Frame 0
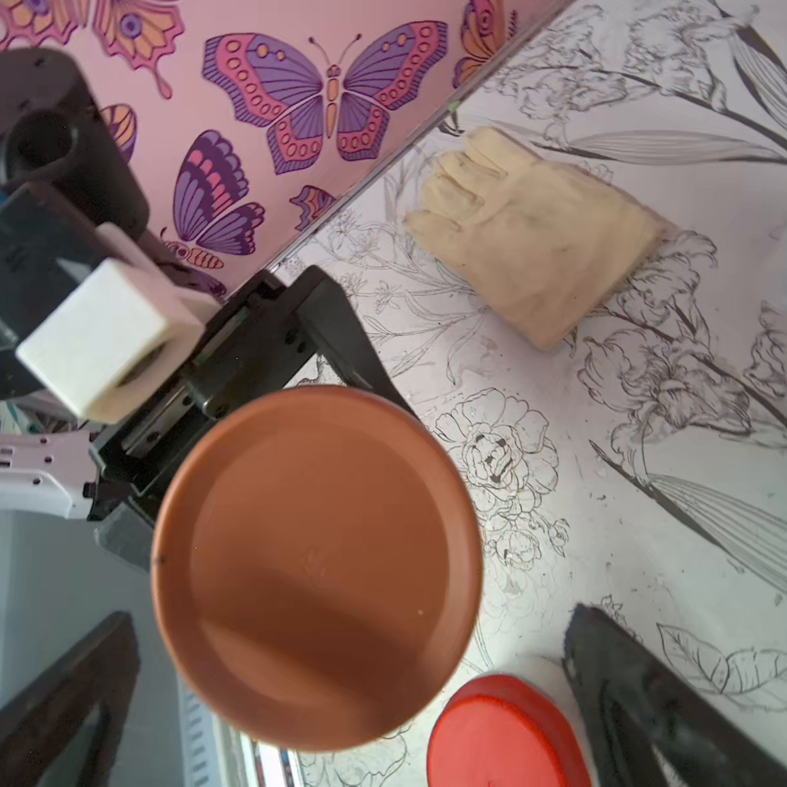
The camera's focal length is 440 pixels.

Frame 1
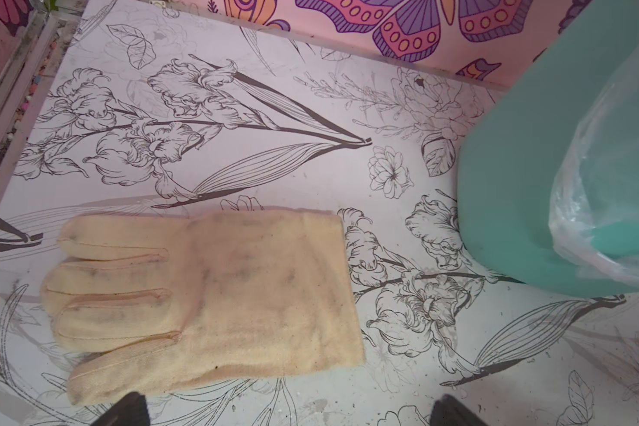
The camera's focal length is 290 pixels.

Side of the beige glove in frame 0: right.
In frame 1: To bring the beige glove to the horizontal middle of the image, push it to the right.
